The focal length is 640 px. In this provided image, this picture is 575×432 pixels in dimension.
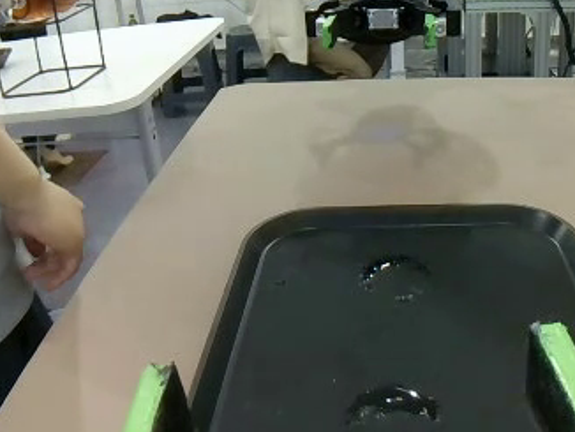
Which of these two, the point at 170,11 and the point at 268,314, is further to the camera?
the point at 170,11

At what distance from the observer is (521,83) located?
0.83 metres

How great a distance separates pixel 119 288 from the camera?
0.49 meters

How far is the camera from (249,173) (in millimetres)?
651

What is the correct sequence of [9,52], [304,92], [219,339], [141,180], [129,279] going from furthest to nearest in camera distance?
[141,180], [9,52], [304,92], [129,279], [219,339]

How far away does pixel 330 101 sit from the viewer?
2.712 ft

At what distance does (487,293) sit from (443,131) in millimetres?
313

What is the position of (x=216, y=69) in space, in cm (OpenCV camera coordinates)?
(-38.3, -76.7, 330.4)

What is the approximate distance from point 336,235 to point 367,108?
308 millimetres

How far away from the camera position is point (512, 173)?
1.969ft

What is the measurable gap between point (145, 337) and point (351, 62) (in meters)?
1.94

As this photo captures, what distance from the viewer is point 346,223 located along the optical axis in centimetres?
53.6

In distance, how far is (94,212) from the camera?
99.93 inches

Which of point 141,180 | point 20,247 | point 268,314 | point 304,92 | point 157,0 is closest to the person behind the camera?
point 268,314

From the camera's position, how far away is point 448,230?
517 millimetres

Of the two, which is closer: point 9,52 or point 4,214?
point 4,214

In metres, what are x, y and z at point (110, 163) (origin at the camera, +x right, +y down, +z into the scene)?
(-0.840, -0.240, 2.943)

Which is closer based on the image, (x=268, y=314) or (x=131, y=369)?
(x=131, y=369)

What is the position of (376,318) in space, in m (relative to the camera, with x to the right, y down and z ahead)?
(0.060, 0.070, 0.429)

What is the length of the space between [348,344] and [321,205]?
7.67 inches

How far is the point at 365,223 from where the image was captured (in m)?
0.53

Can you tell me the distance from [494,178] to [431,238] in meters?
0.13

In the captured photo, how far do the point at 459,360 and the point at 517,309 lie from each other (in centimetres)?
6.8
